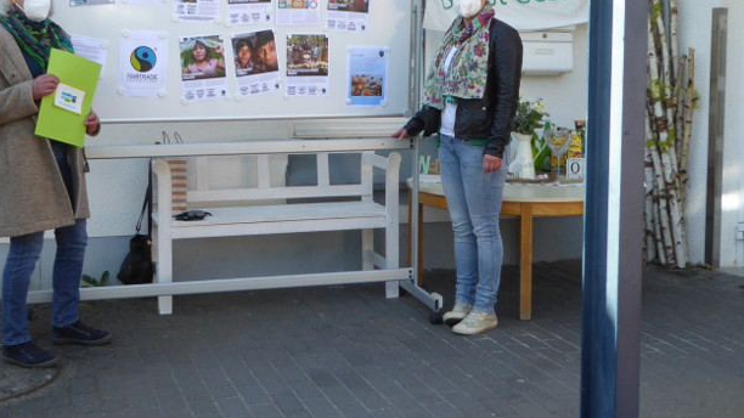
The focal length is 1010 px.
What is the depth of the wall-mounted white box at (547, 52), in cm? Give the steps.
Opposite edges: (523, 51), (574, 51)
Physical span ≈ 32.4 cm
Apparent span = 574 − 523 = 51 px
Distance = focal length × physical span / apparent span = 1010 × 32.4 / 51 = 641.6 cm
